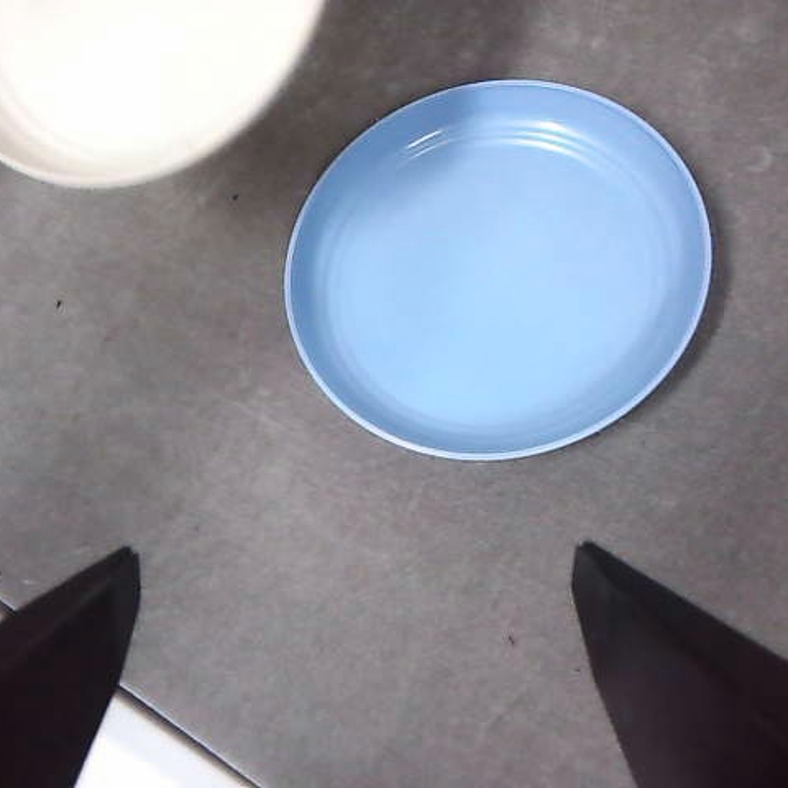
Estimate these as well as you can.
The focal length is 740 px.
To line up with the gripper, the blue plate at (499, 265) should be shifted sideways, as seen in the image, to the left.
Seen from the camera, the offset of the white plate at (105, 74) from the blue plate at (499, 265) is 20.1 centimeters to the left, 10.0 centimeters up and 1.1 centimeters forward.
